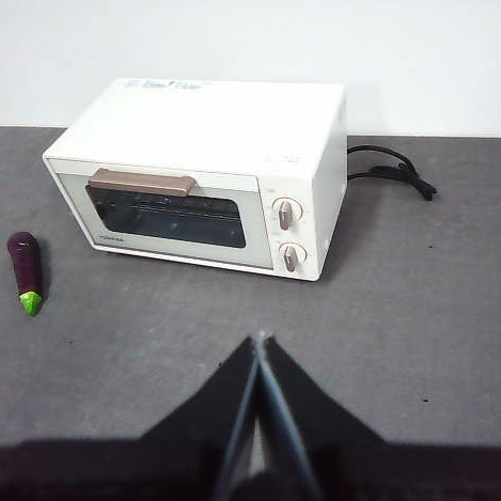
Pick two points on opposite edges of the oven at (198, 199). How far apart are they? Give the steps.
Physical size: about 26.4 cm
Edges: (196, 264), (202, 82)
Size in pixels = sqrt((202 - 196)^2 + (264 - 82)^2) = 182 px
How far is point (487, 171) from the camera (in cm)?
81.2
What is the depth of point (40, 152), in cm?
102.3
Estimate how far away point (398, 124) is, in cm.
90.3
